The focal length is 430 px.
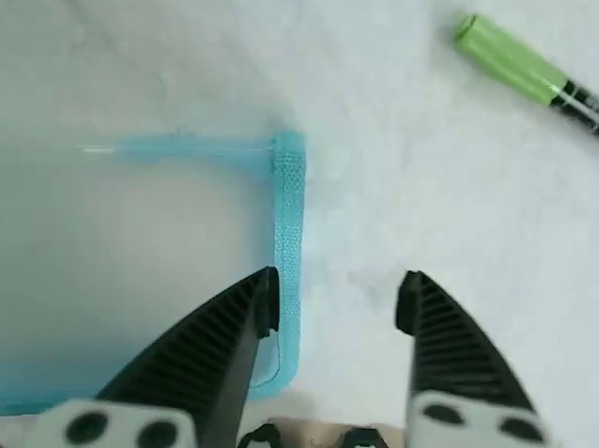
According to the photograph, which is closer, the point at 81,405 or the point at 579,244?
the point at 81,405

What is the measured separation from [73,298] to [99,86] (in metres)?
0.103

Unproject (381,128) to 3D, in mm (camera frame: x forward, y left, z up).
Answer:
(175, -33, 39)

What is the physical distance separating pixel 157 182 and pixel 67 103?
0.154 feet

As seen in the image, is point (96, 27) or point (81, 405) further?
point (96, 27)

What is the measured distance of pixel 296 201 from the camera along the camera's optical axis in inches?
7.35

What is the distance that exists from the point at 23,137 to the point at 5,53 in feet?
0.110

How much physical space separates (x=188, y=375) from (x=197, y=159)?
0.369 ft

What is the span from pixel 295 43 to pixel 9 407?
0.789 feet

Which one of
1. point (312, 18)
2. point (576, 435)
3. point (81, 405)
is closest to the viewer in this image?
point (81, 405)

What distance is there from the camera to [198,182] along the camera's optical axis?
0.620ft

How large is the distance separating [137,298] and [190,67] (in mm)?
111

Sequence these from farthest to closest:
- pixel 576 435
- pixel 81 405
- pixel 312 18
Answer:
pixel 576 435, pixel 312 18, pixel 81 405

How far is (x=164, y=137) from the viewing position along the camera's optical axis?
0.183m

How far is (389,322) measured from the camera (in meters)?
0.210

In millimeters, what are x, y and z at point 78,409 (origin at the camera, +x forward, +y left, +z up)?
(77, 39, -33)

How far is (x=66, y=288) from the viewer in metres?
0.210

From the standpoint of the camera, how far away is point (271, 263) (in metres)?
0.202

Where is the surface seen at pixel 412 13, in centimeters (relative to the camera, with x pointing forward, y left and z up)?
(16.3, -4.3, 8.0)

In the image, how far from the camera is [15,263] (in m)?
0.206

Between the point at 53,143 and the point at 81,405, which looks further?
the point at 53,143

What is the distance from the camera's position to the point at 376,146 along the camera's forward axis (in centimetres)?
17.7

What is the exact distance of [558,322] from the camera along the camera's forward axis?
0.201m
